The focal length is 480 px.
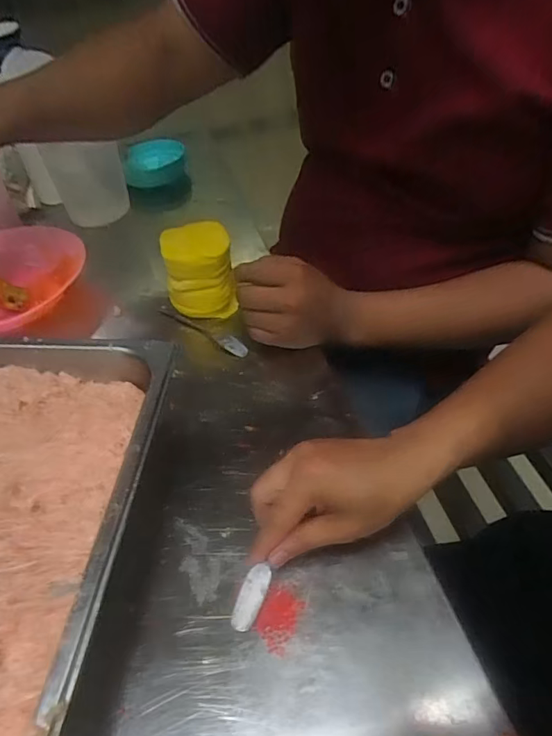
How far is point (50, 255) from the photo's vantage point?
667mm

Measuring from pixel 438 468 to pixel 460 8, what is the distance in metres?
0.353

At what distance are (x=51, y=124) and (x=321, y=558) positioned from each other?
0.525 m

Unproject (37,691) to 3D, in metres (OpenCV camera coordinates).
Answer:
(-0.158, 0.215, 0.270)

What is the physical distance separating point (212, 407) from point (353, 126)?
32.9cm

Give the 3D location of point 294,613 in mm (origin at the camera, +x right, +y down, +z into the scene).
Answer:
(14, 182, 321)

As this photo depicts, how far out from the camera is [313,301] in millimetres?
485

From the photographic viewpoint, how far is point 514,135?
0.470 m

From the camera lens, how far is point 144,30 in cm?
56.9

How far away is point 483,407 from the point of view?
1.193 ft

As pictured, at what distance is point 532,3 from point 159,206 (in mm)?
572

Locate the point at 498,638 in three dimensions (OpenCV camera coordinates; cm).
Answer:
(20.2, 24.8, 40.5)

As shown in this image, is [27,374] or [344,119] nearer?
[27,374]

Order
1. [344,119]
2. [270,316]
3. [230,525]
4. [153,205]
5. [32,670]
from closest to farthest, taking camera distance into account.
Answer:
[32,670]
[230,525]
[270,316]
[344,119]
[153,205]

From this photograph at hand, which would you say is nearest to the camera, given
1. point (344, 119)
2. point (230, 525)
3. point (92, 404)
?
point (230, 525)

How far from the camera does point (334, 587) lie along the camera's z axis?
336 millimetres

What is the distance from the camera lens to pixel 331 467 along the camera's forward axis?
1.058ft

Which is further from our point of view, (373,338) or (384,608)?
(373,338)

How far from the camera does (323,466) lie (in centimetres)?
32.3

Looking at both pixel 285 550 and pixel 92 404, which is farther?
pixel 92 404

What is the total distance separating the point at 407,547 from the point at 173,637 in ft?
0.627

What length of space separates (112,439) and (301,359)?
0.226m

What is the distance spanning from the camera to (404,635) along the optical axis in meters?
0.323
